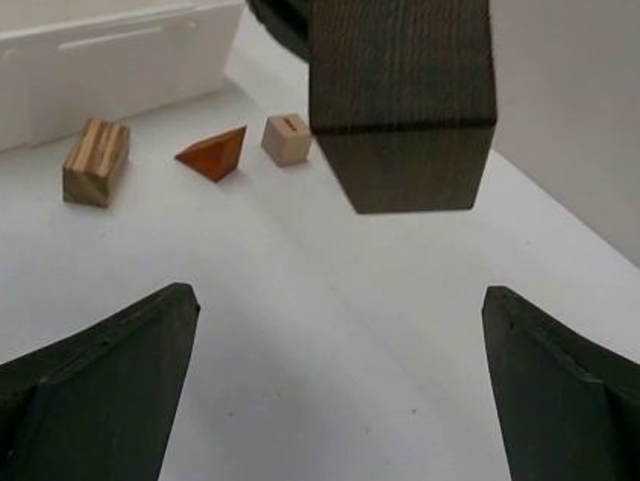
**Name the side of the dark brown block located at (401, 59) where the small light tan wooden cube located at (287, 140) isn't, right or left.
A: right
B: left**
A: right

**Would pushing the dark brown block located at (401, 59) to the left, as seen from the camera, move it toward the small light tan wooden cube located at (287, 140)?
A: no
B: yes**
B: yes

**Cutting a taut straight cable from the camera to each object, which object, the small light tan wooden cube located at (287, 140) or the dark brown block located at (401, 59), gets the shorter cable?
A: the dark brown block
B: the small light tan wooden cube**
A: the dark brown block

